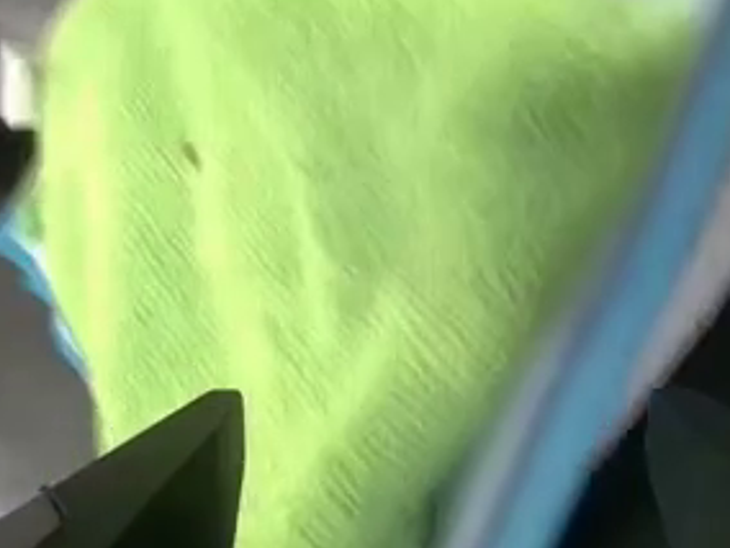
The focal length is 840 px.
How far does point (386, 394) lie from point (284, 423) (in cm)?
2.8

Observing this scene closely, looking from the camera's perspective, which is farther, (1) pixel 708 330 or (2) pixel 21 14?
(2) pixel 21 14

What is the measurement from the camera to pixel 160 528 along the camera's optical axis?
75 millimetres

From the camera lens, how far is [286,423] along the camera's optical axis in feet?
0.463

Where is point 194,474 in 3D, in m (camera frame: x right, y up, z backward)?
(-0.017, -0.020, -0.084)

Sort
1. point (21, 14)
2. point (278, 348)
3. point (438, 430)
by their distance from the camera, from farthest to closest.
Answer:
point (21, 14), point (278, 348), point (438, 430)

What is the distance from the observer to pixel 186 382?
0.557ft

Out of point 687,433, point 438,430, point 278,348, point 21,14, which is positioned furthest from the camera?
point 21,14

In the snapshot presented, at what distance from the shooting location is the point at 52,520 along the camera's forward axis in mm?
68

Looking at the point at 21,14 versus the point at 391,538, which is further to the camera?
the point at 21,14

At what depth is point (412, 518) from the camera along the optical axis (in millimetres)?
128

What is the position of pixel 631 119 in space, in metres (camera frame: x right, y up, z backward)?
(0.035, 0.020, -0.110)

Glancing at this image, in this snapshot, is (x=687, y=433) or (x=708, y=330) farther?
(x=708, y=330)

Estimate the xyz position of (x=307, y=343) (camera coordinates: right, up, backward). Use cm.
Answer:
(-1.0, -1.2, -14.1)

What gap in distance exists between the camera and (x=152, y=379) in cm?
17.7

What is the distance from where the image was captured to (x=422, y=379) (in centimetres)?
12.0

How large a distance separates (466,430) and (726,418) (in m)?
0.038

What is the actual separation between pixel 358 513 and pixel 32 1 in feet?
1.343

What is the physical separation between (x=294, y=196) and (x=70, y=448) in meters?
0.232

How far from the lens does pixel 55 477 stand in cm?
34.5

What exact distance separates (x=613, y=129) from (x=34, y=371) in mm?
330

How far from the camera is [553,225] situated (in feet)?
0.368

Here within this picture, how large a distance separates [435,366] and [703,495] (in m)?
0.041
